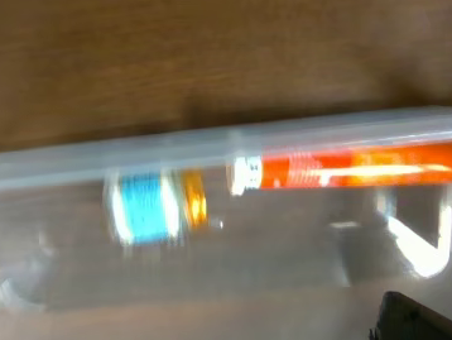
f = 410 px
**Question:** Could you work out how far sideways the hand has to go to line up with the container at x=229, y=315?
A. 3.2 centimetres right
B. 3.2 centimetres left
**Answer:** A

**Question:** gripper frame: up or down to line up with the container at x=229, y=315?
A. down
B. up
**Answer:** A

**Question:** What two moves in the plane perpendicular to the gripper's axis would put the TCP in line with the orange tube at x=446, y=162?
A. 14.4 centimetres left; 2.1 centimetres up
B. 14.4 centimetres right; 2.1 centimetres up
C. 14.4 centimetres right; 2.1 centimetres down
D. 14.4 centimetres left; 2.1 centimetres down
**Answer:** C

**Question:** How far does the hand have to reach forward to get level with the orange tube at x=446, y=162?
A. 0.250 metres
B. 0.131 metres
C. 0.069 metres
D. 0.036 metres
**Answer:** B

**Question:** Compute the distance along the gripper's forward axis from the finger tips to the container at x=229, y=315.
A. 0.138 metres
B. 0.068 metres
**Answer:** A

